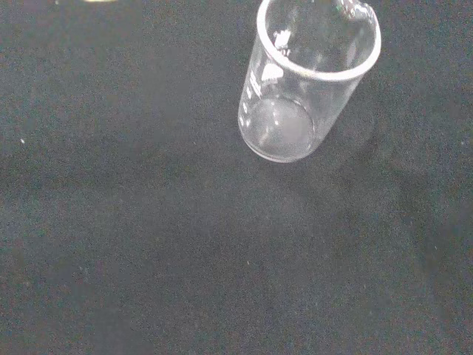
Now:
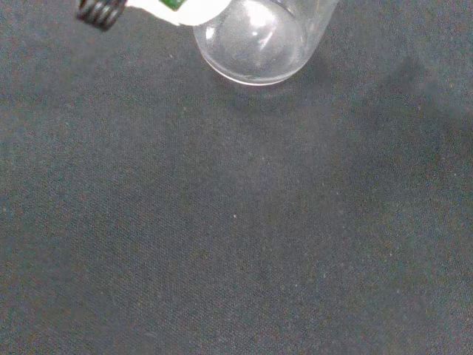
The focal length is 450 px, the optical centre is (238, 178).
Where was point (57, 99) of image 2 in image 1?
[110, 182]
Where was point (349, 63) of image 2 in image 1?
[328, 138]
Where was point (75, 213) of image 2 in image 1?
[130, 270]
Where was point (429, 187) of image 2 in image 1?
[393, 234]
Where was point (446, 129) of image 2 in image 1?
[404, 188]
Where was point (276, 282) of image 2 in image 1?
[281, 315]
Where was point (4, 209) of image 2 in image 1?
[79, 270]
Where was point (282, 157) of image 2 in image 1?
[280, 217]
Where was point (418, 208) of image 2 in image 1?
[385, 252]
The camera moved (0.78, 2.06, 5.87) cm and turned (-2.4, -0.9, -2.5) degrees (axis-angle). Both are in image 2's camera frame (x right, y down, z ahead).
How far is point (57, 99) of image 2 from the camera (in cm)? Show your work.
In image 1: (110, 182)
Lens distortion: small
Without the rotation = (110, 182) rotated by (2.4, 0.9, 2.5) degrees = (118, 158)
Parallax in x = 118 − 57 = 61 px
Pixels from centre = 118 − 238 = -120 px
Depth = (focal length × move right − pixels from centre × move ahead) / parallax = (450 × 0.78 − (-120) × 5.87) / 61 = (351 − (-704.4)) / 61 = 1055.4 / 61 = 17.3 cm
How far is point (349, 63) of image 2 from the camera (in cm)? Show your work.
In image 1: (328, 138)
Lens distortion: small
Without the rotation = (328, 138) rotated by (2.4, 0.9, 2.5) degrees = (338, 123)
Parallax in y = 123 − 63 = 60 px
Pixels from centre = 123 − 178 = -55 px
Depth = (focal length × move down − pixels from centre × move ahead) / parallax = (450 × 2.06 − (-55) × 5.87) / 60 = (927 − (-322.85)) / 60 = 1249.85 / 60 = 20.8 cm
